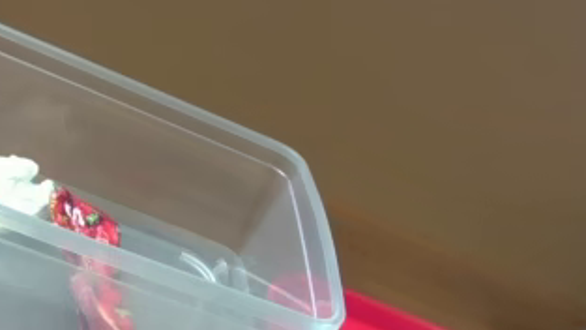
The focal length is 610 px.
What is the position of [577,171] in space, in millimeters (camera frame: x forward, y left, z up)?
(669, -291, -8)

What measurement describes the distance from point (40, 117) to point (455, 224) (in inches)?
18.34

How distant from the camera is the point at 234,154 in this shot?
40.3cm

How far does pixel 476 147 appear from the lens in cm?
64.7

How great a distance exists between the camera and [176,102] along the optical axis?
0.391 metres

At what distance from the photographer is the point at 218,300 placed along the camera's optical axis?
24.0 centimetres

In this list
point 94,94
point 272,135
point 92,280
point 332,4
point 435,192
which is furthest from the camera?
point 435,192

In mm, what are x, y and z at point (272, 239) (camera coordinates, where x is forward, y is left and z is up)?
(385, 14, -47)

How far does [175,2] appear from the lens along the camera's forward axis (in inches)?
21.96

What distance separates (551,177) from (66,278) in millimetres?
565

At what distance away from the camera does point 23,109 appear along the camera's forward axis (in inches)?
14.87

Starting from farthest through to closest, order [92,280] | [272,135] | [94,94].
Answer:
[272,135]
[94,94]
[92,280]

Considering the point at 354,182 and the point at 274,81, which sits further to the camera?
the point at 354,182

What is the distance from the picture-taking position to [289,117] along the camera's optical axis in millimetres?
614

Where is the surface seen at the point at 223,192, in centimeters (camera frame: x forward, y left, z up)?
(41.7, 4.8, -1.9)

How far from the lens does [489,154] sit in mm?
653

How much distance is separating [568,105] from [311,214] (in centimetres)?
40.0

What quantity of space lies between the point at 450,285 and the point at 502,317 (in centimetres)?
5.7

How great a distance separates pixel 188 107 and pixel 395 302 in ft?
0.850

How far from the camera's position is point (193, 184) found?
0.413 m

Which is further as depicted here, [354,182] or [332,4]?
[354,182]

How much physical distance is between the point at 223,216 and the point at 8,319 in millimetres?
201
